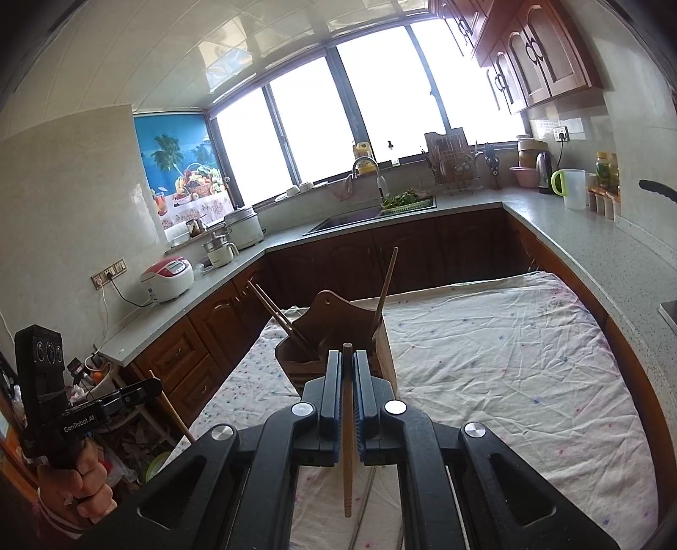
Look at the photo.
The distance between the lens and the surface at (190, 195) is 178.8 cm.
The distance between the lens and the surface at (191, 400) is 98.4 cm.
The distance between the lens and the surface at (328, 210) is 192.9 cm.
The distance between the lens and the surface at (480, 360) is 38.2 cm.
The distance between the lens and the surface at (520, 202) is 94.5 cm.
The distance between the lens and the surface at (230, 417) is 42.5 cm.
